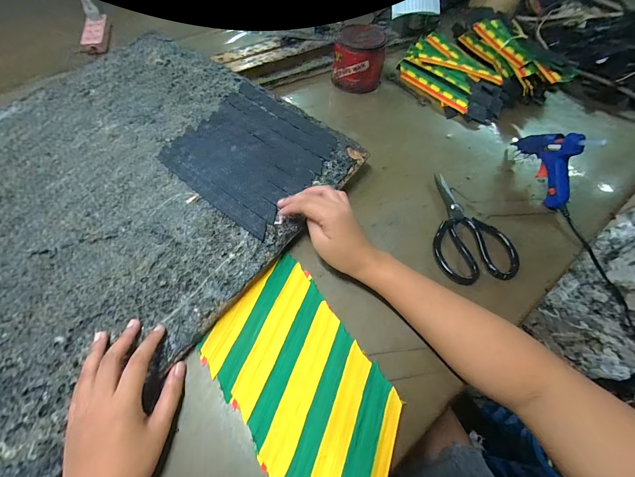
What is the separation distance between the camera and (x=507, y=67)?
24.56 inches

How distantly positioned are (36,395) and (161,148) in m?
0.333

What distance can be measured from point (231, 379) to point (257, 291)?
10.2cm

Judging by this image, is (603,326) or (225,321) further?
(603,326)

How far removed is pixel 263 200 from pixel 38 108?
0.432 meters

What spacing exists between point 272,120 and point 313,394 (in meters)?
0.396

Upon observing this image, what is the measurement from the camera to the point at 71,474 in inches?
8.86

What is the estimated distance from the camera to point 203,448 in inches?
10.75

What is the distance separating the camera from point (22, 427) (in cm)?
26.7

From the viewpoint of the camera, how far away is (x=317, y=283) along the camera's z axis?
1.208 ft

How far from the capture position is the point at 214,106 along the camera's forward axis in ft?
1.566

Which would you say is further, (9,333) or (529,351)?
(9,333)

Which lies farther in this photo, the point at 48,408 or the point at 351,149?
the point at 351,149

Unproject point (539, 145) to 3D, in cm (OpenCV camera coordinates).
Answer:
(36.1, -15.2, 46.1)

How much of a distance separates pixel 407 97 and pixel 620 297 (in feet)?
1.632

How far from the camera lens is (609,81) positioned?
2.121ft

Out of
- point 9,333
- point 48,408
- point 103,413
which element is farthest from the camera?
point 9,333

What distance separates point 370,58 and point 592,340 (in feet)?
2.119

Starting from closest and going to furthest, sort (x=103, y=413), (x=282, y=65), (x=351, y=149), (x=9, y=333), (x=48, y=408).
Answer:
(x=103, y=413) → (x=48, y=408) → (x=9, y=333) → (x=351, y=149) → (x=282, y=65)

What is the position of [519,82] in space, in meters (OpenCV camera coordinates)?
(0.427, -0.330, 0.601)

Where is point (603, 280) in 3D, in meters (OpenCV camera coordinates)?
(0.435, 0.064, 0.432)

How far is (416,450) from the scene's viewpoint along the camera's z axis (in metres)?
0.394

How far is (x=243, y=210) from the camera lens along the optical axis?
1.264ft
